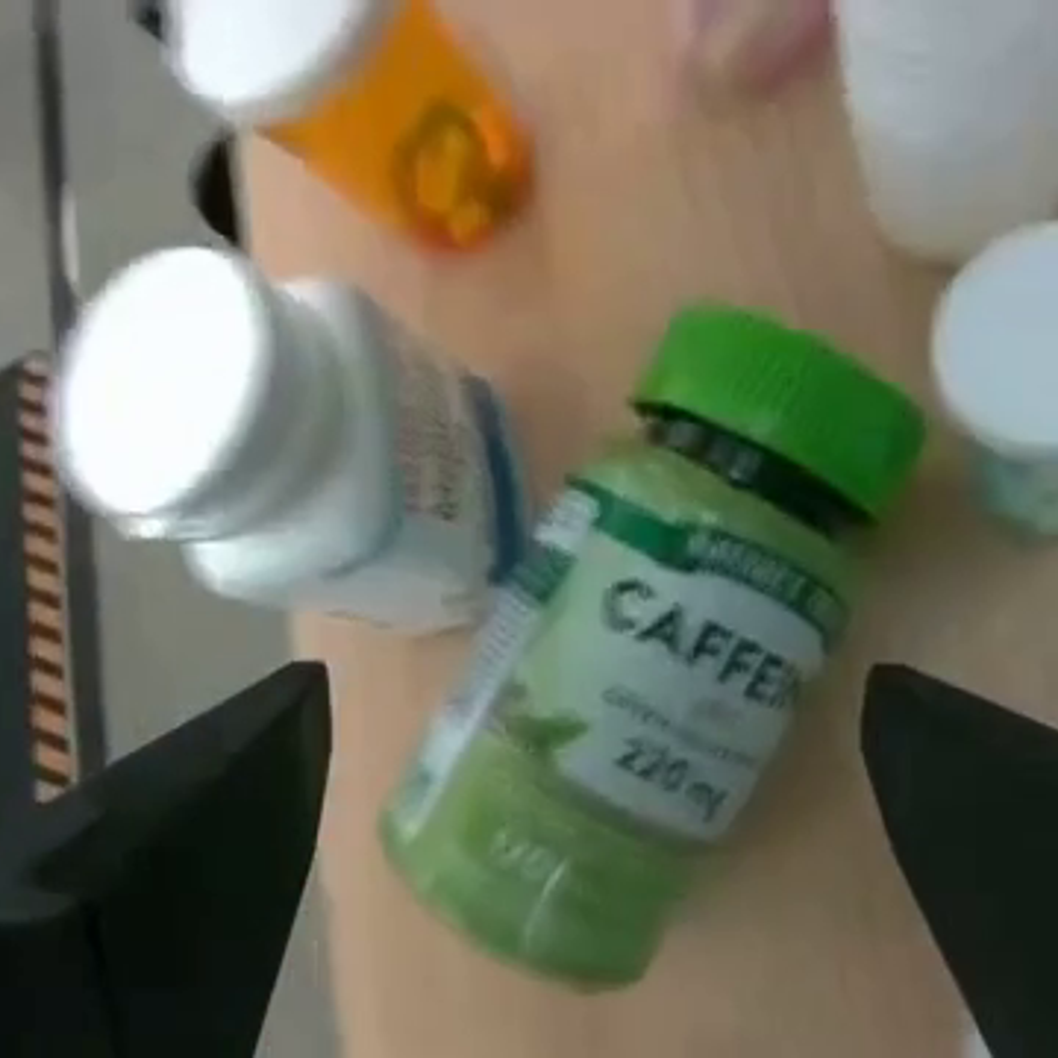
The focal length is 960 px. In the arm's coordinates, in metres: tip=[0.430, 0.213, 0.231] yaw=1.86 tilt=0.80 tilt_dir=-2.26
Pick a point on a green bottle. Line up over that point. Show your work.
Green bottle: pixel (639, 692)
Spot straight below the gripper: (671, 720)
Error right in the picture ≈ -0.003 m
Error up in the picture ≈ 0.004 m
Picture right, in the arm's axes = (cos(yaw), sin(yaw)) = (cos(1.86), sin(1.86)) = (-0.285, 0.958)
Picture up, in the arm's axes = (-sin(yaw), cos(yaw)) = (-0.958, -0.285)
Move = error right · picture right + error up · picture up = -0.003 · (-0.285, 0.958) + 0.004 · (-0.958, -0.285) = (-0.003, -0.004) m
New position = tip + move = (0.430, 0.213) + (-0.003, -0.004) = (0.427, 0.209) m
Length of the move = √((-0.003)² + (-0.004)²) = 0.005 m
Lined up already (within 0.02 m)? 0.005 < 0.02, so yes
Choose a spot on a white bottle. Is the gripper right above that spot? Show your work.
White bottle: pixel (962, 107)
Spot straight below the gripper: (671, 720)
Error right in the picture ≈ 0.046 m
Error up in the picture ≈ 0.078 m
Picture right, in the arm's axes = (cos(yaw), sin(yaw)) = (cos(1.86), sin(1.86)) = (-0.285, 0.958)
Picture up, in the arm's axes = (-sin(yaw), cos(yaw)) = (-0.958, -0.285)
Move = error right · picture right + error up · picture up = 0.046 · (-0.285, 0.958) + 0.078 · (-0.958, -0.285) = (-0.088, 0.022) m
New position = tip + move = (0.430, 0.213) + (-0.088, 0.022) = (0.342, 0.235) m
Length of the move = √((-0.088)² + 0.022²) = 0.091 m
Lined up (within 0.02 m)? 0.091 ≥ 0.02, so no
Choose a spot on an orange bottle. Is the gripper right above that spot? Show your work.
Orange bottle: pixel (374, 107)
Spot straight below the gripper: (671, 720)
Error right in the picture ≈ -0.045 m
Error up in the picture ≈ 0.111 m
Picture right, in the arm's axes = (cos(yaw), sin(yaw)) = (cos(1.86), sin(1.86)) = (-0.285, 0.958)
Picture up, in the arm's axes = (-sin(yaw), cos(yaw)) = (-0.958, -0.285)
Move = error right · picture right + error up · picture up = -0.045 · (-0.285, 0.958) + 0.111 · (-0.958, -0.285) = (-0.094, -0.075) m
New position = tip + move = (0.430, 0.213) + (-0.094, -0.075) = (0.336, 0.138) m
Length of the move = √((-0.094)² + (-0.075)²) = 0.120 m
Lined up (within 0.02 m)? 0.120 ≥ 0.02, so no
